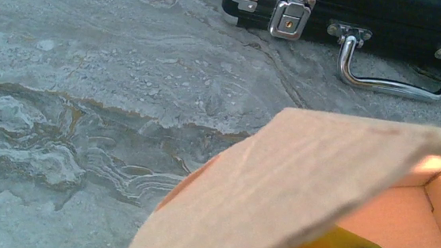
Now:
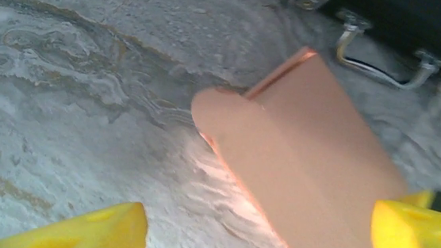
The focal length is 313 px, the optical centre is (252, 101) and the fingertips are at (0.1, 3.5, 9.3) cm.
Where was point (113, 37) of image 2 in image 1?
[64, 103]
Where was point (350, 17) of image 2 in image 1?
[342, 27]
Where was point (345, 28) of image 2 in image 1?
[341, 43]
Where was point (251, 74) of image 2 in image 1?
[245, 116]
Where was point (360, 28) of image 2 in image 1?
[358, 39]
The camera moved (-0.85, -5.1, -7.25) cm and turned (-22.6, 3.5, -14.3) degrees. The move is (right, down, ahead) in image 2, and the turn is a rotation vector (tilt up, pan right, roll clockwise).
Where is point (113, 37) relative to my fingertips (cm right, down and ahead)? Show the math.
In image 1: (64, 103)
Lens distortion: small
Corrected for the turn = (64, 103) rotated by (22.6, -3.5, 14.3) degrees = (36, -88)
Parallax in y = -88 - 37 = -125 px
Pixels from centre = -88 - 101 = -189 px
Depth = (focal length · move down - pixels from centre · move ahead) / parallax = (313 · (-5.1) - (-189) · (-7.25)) / (-125) = (-1596.3 - 1370.25) / (-125) = -2966.55 / (-125) = 23.7 cm
Right of the camera ≈ -10.8 cm
Down from the camera ≈ -4.9 cm
Offset = (right, down, depth) - fingertips = (-10.8, -4.9, 23.7) - (0.1, 3.5, 9.3) = (-10.9, -8.4, 14.4) cm
Would closing now pinch that exact spot? no
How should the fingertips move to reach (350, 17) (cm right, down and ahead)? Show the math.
In image 1: (342, 27)
Lens distortion: small
Corrected for the turn = (342, 27) rotated by (22.6, -3.5, 14.3) degrees = (371, -92)
Parallax in y = -92 - 17 = -109 px
Pixels from centre = -92 - 101 = -193 px
Depth = (focal length · move down - pixels from centre · move ahead) / parallax = (313 · (-5.1) - (-193) · (-7.25)) / (-109) = (-1596.3 - 1399.25) / (-109) = -2995.55 / (-109) = 27.5 cm
Right of the camera = (x - centre x) · depth / focal length = (350 - 252) · 27.5 / 313 = 8.6 cm
Down from the camera = (y - centre y) · depth / focal length = (17 - 101) · 27.5 / 313 = -7.4 cm
Offset = (right, down, depth) - fingertips = (8.6, -7.4, 27.5) - (0.1, 3.5, 9.3) = (8.5, -10.9, 18.2) cm
Would closing now pinch that exact spot? no
